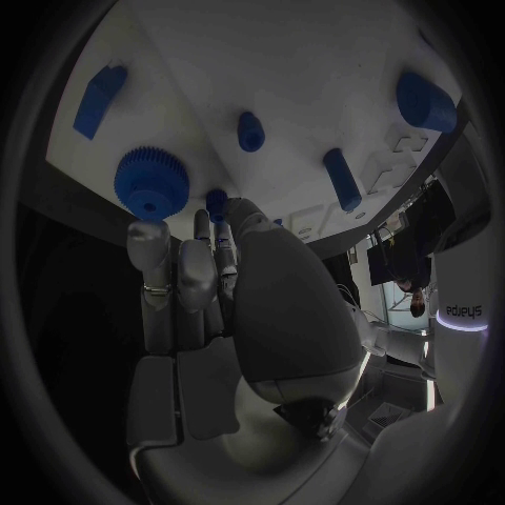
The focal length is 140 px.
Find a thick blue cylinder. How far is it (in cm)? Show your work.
Position in the image: (344, 184)
Edge pixels: (330, 151), (354, 208)
Size in the image = sqrt((354 - 330)^2 + (208 - 151)^2) = 62 px
Physical size: about 3.9 cm
Distance from the camera = focal length * physical size / size in the image = 140 * 3.9 / 62 = 8.8 cm
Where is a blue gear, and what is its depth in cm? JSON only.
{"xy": [152, 183], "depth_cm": 8.0}
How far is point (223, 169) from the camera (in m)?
0.109
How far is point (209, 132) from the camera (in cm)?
6.6
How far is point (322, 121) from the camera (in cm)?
6.7
